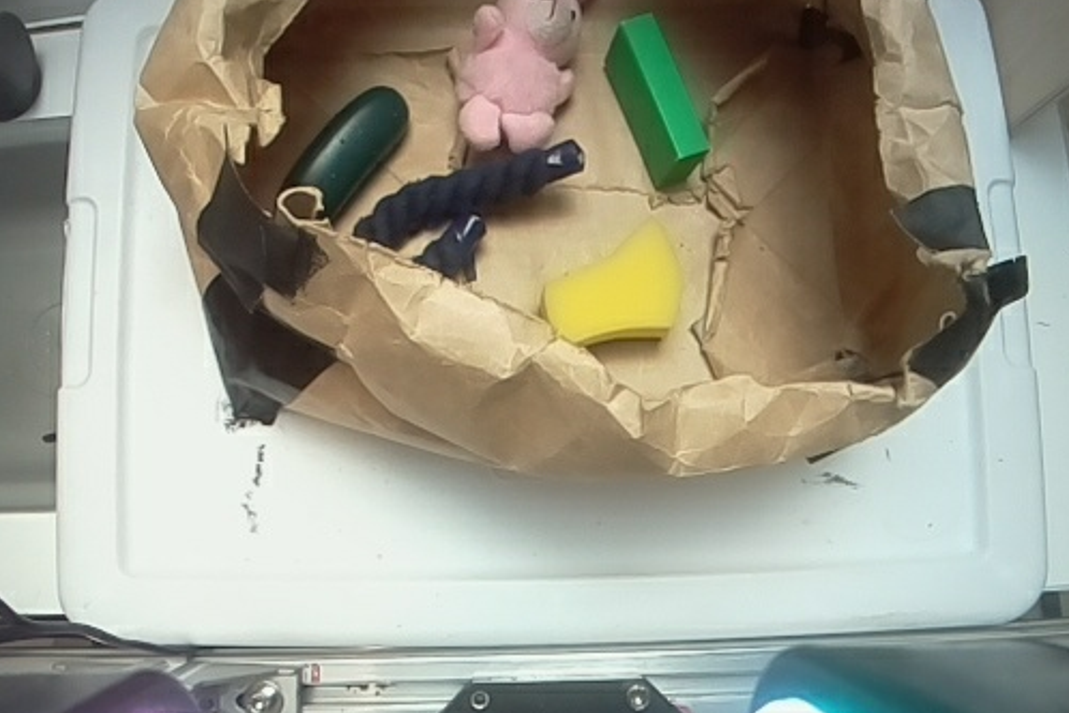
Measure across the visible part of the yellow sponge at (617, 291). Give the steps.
Actual size ≈ 3.3 cm
Edge pixels: (599, 262), (645, 337)
Size in pixels = √((645 − 599)² + (337 − 262)²) = 88 px
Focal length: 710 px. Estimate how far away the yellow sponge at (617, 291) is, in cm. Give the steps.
Depth = focal length × actual size / size in pixels = 710 × 3.3 / 88 = 26.6 cm
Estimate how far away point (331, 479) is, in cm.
28.7
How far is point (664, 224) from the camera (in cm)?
29.5
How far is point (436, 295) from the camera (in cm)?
17.4
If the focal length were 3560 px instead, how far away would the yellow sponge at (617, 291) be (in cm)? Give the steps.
Depth = focal length × actual size / size in pixels = 3560 × 3.3 / 88 = 133.5 cm
